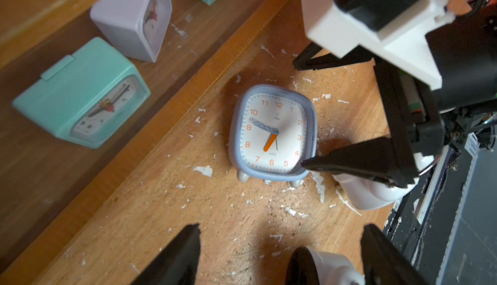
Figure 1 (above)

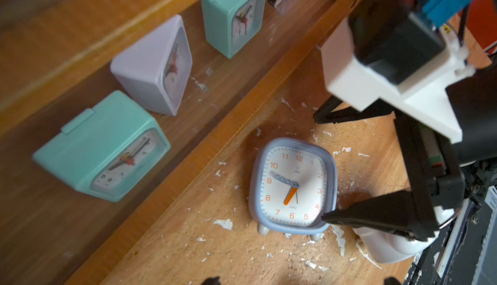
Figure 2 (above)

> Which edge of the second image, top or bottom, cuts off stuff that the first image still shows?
Bottom.
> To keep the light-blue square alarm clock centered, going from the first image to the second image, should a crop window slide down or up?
Down.
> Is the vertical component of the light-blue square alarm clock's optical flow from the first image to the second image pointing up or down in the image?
Down.
